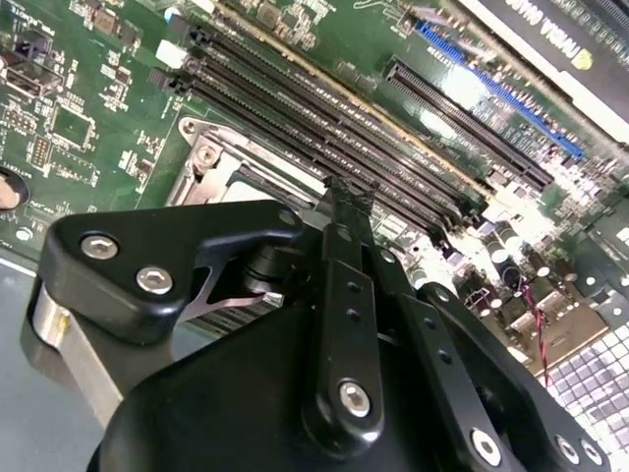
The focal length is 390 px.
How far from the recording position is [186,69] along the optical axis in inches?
5.72

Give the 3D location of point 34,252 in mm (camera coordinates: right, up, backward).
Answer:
(-153, -10, -213)

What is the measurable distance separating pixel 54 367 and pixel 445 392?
0.079m

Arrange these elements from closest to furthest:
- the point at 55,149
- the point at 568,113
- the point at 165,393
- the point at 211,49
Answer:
the point at 165,393 < the point at 568,113 < the point at 211,49 < the point at 55,149

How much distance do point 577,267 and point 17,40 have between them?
27.7cm

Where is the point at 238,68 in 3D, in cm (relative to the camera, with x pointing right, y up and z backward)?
(-3.0, 6.6, -15.5)

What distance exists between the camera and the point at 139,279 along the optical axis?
0.070 meters

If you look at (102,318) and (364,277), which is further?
(364,277)

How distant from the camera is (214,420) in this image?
0.057 metres

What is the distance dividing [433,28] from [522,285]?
5.10 inches

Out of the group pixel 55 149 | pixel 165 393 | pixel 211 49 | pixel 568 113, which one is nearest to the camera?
pixel 165 393

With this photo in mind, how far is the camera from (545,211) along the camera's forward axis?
0.190 meters

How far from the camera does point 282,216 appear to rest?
0.113 meters

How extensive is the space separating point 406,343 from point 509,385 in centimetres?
2.7

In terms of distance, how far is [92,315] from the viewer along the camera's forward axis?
0.229 ft

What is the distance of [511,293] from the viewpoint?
0.217 meters

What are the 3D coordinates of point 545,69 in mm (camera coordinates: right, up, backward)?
(55, 39, -91)

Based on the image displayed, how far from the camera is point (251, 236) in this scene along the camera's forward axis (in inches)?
3.93

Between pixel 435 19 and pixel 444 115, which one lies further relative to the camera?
pixel 444 115

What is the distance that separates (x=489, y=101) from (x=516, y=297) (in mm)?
113

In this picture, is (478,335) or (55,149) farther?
(55,149)

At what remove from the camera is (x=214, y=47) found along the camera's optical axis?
0.489ft

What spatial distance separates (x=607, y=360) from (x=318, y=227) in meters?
0.155
